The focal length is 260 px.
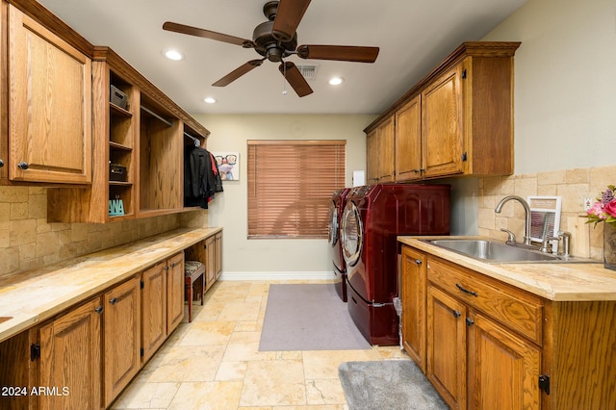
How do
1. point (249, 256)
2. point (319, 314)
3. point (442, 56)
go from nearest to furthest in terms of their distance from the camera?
1. point (442, 56)
2. point (319, 314)
3. point (249, 256)

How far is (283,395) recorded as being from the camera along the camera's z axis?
5.62 ft

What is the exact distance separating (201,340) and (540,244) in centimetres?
271

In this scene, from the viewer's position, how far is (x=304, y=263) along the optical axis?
4.07 metres

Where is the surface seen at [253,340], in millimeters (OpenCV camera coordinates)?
(-489, 1217, 2348)

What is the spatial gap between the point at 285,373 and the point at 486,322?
140 cm

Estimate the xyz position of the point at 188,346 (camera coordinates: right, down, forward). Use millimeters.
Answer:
(-1027, 1217, 2236)

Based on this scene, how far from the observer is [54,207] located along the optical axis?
69.8 inches

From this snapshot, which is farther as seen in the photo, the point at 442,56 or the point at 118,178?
the point at 442,56

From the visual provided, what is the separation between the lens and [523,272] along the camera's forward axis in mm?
1108

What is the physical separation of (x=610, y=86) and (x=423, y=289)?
146 cm

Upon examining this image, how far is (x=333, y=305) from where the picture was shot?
3.09 meters

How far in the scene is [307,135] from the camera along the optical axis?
158 inches

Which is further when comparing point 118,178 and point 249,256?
point 249,256

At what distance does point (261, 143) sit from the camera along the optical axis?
157 inches

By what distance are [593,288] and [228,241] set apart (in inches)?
151

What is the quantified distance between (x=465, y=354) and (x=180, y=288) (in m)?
2.27

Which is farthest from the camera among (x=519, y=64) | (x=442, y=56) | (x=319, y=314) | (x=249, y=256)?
(x=249, y=256)

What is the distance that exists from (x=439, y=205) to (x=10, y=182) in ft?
9.38

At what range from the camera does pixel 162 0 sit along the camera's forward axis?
1708 millimetres

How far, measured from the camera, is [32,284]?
136cm

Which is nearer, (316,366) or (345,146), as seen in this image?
(316,366)

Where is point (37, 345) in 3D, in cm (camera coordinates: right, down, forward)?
(-108, 56, 104)
